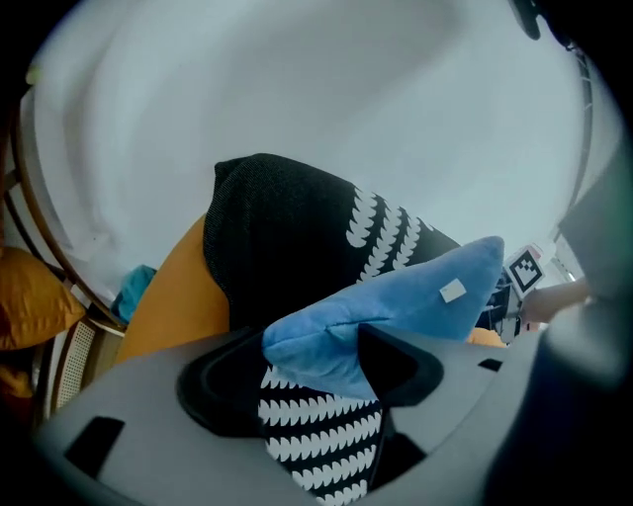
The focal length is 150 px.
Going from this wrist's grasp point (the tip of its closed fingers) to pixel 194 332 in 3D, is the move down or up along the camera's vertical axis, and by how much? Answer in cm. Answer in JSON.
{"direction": "down", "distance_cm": 2.7}

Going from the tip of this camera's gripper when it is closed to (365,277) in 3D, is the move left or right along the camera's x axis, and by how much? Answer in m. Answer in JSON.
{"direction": "right", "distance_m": 0.101}

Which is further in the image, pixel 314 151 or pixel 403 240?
pixel 403 240

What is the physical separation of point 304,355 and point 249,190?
0.639 feet

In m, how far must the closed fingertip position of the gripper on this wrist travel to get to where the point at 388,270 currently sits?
0.248

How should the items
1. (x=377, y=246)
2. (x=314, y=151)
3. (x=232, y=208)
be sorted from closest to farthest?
(x=232, y=208) → (x=314, y=151) → (x=377, y=246)

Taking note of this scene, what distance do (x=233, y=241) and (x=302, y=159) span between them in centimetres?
16.2

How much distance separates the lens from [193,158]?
0.578 feet

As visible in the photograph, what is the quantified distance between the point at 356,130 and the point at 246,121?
0.541 feet

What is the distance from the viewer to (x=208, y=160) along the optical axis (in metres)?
0.185

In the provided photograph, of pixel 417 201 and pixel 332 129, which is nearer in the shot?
pixel 332 129

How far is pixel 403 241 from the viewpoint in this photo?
0.908 ft

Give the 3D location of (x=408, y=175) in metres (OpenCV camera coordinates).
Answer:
(0.190, -0.154, 0.244)

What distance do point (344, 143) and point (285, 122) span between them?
96 mm

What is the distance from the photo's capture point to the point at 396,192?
267mm

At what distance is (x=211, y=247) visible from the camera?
0.175 metres

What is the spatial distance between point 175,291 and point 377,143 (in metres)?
0.351

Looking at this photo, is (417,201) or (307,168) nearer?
(307,168)

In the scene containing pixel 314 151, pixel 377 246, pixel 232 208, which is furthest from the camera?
pixel 377 246

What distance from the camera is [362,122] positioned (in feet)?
0.591

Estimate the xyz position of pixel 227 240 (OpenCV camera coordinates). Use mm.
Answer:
(-112, -17, 184)

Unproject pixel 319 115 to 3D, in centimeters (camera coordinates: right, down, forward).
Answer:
(1.1, -20.1, 17.0)

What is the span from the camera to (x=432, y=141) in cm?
19.7

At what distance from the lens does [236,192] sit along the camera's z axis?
17.9cm

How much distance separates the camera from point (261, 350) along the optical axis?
7.9cm

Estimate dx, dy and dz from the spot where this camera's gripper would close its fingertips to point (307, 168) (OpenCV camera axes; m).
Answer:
(-0.015, -0.179, 0.093)

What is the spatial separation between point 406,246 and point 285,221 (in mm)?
253
